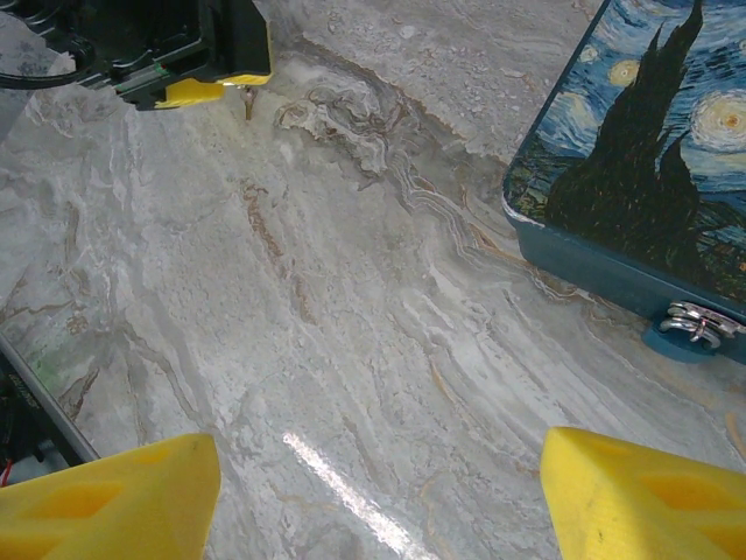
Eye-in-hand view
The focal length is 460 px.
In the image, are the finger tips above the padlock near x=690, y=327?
no
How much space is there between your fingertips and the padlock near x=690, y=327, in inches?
about 5.7in
